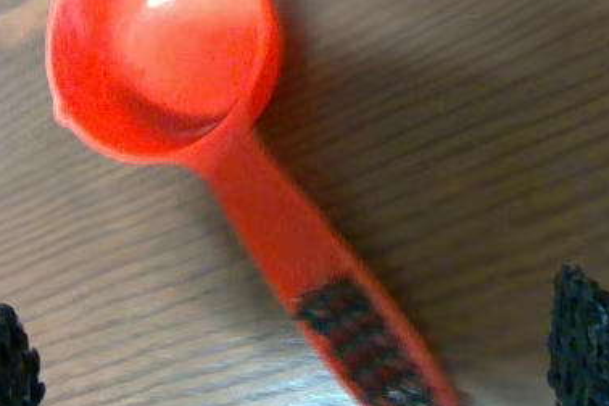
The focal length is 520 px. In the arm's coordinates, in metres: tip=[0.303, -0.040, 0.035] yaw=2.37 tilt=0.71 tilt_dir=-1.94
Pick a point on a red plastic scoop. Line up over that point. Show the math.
Red plastic scoop: pixel (166, 33)
Where the gripper would land: (317, 332)
Error right in the image ≈ -0.049 m
Error up in the image ≈ 0.088 m
Image right, in the arm's axes = (cos(yaw), sin(yaw)) = (cos(2.37), sin(2.37)) = (-0.717, 0.697)
Image up, in the arm's axes = (-sin(yaw), cos(yaw)) = (-0.697, -0.717)
Move = error right × image right + error up × image up = -0.049 × (-0.717, 0.697) + 0.088 × (-0.697, -0.717) = (-0.026, -0.097) m
Target = tip + move = (0.303, -0.040) + (-0.026, -0.097) = (0.277, -0.137) m
Length of the move = √((-0.026)² + (-0.097)²) = 0.100 m
Lined up before the move (within 0.02 m)? 0.100 ≥ 0.02, so no
